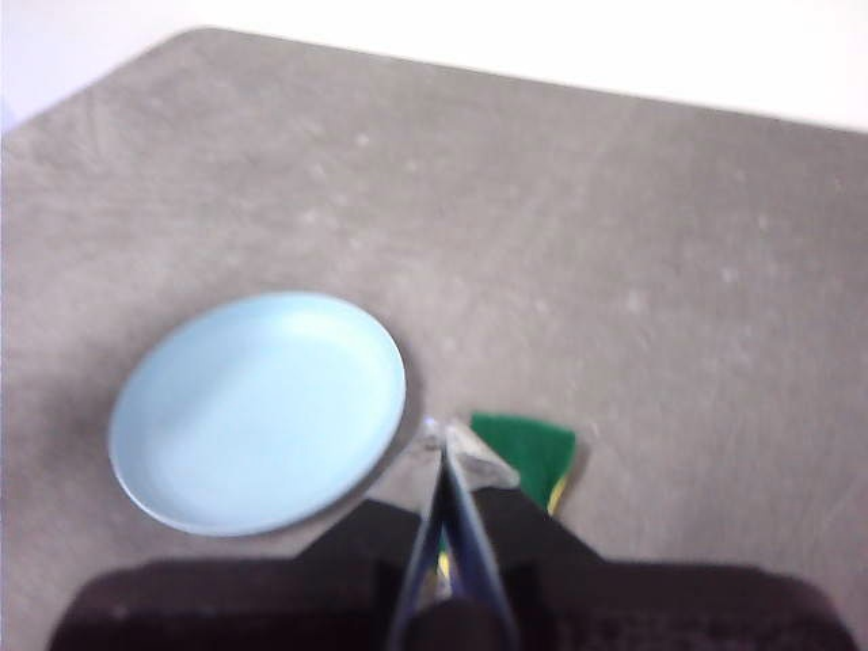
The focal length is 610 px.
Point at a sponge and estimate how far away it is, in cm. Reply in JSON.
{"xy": [529, 445], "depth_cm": 37.7}
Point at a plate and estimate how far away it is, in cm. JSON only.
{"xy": [258, 407], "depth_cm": 44.2}
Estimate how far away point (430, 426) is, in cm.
43.3
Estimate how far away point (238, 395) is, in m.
0.449
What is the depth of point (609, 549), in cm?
36.8
